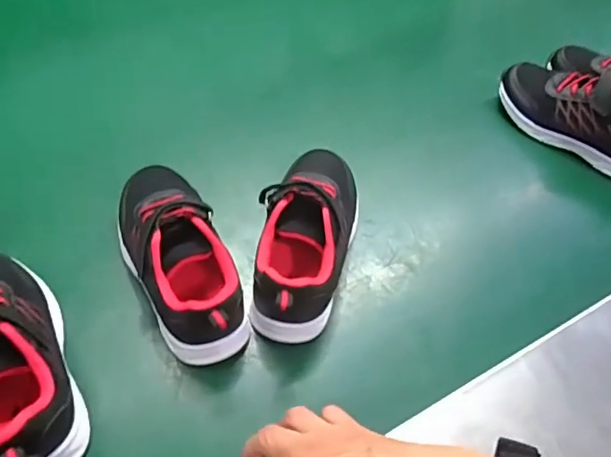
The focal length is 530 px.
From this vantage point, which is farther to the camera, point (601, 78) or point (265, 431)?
point (601, 78)

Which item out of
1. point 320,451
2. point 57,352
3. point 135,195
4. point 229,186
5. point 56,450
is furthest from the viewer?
point 229,186

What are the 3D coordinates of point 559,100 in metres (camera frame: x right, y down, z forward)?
(0.281, -0.142, 0.581)

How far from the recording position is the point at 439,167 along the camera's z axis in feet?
1.91

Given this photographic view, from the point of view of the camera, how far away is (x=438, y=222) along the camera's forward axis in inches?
20.59

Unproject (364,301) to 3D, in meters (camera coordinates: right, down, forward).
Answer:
(0.052, 0.065, 0.470)

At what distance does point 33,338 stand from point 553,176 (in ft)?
1.76

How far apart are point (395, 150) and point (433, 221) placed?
0.10 metres

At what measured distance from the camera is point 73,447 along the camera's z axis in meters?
0.37

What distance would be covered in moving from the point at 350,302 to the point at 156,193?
199mm

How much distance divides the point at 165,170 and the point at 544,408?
14.66 inches

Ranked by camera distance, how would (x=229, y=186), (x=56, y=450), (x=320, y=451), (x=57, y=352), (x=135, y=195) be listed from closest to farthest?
1. (x=320, y=451)
2. (x=56, y=450)
3. (x=57, y=352)
4. (x=135, y=195)
5. (x=229, y=186)

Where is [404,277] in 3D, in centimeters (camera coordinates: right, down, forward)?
(9.1, 4.5, 48.7)

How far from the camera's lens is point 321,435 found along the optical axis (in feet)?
1.09

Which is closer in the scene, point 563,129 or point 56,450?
point 56,450

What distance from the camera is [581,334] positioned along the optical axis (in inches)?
16.58

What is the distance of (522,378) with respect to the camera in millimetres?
396

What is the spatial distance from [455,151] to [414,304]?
0.21 m

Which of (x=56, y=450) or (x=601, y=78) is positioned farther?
(x=601, y=78)

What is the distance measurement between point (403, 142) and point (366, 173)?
2.94 inches

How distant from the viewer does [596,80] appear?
0.56m

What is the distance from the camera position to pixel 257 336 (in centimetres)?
44.4

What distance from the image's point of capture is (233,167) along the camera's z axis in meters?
0.56
